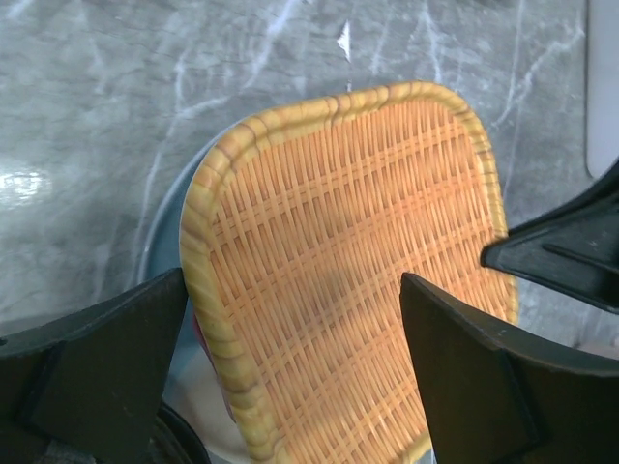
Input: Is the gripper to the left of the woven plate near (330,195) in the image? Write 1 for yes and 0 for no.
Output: 1
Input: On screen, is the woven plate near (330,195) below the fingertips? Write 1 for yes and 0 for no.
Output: 0
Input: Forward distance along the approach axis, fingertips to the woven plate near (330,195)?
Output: about 0.055 meters
